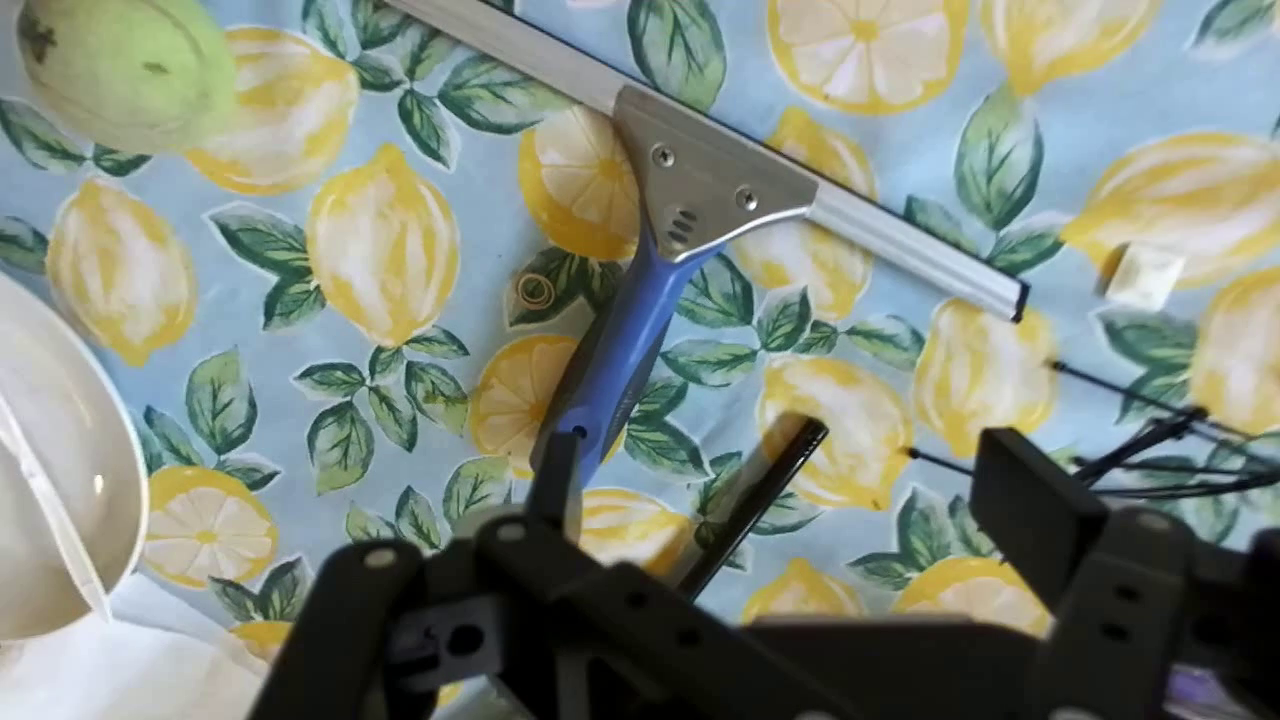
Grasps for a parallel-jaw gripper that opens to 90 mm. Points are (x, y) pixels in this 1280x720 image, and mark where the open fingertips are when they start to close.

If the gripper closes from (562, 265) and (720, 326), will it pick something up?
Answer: Yes

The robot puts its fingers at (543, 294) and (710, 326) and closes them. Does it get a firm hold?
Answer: Yes

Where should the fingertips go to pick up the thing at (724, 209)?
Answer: [[602, 252], [725, 280]]

